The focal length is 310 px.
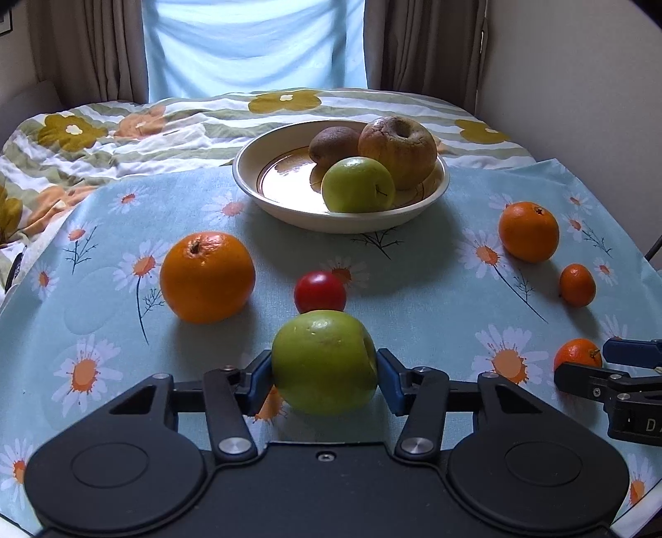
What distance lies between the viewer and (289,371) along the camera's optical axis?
124 mm

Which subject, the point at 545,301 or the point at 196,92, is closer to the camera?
the point at 545,301

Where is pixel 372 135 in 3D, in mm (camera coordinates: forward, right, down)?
(244, 40, -132)

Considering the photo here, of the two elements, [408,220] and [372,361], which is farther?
[408,220]

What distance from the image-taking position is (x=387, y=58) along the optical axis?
45.56 inches

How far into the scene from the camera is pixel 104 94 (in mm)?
1007

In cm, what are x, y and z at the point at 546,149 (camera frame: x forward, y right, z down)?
(82.4, 80.2, -50.2)

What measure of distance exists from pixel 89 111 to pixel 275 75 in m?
0.93

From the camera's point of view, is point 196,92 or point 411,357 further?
point 196,92

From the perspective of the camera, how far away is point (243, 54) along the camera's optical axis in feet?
3.82

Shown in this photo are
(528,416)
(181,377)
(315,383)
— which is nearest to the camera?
(528,416)

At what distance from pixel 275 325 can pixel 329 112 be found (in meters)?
0.93

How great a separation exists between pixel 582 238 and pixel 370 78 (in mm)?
1394

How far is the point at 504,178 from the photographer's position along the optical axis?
33.1cm

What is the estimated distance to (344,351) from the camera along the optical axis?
12.3 cm

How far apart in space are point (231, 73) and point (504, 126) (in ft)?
4.33

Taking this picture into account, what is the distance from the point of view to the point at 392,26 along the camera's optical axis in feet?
3.32

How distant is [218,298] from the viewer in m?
0.17

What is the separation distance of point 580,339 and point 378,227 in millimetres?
173

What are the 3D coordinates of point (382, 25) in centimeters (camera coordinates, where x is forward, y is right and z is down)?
(100.7, 25.8, -119.1)

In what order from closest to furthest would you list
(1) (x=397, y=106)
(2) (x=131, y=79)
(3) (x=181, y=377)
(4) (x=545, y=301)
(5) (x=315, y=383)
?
(5) (x=315, y=383)
(3) (x=181, y=377)
(4) (x=545, y=301)
(1) (x=397, y=106)
(2) (x=131, y=79)

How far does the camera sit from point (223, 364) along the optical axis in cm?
17.5

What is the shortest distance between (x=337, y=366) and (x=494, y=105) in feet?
4.83
